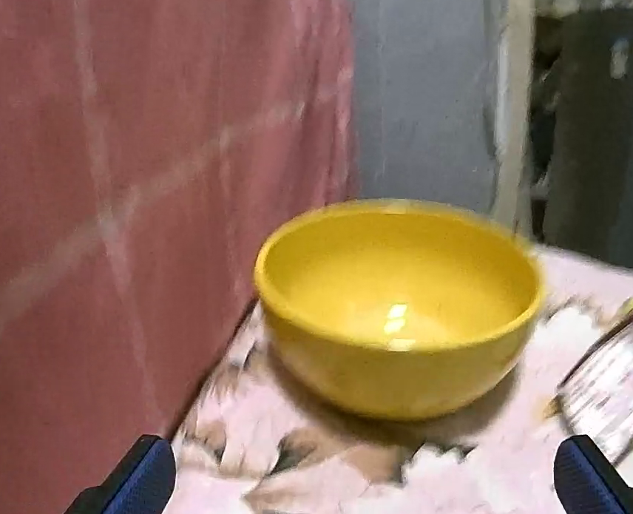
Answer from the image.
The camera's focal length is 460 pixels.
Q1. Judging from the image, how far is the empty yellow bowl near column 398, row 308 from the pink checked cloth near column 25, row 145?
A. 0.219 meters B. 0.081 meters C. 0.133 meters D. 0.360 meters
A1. A

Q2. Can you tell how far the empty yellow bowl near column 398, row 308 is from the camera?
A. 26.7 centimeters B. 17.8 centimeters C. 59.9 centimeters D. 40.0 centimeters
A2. A

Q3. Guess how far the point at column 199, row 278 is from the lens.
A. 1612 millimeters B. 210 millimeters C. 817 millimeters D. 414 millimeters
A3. B

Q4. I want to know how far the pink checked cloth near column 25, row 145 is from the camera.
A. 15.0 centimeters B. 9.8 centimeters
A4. B

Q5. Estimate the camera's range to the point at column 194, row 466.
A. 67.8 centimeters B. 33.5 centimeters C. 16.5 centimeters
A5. C

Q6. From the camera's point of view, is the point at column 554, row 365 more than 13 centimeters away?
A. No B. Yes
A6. B

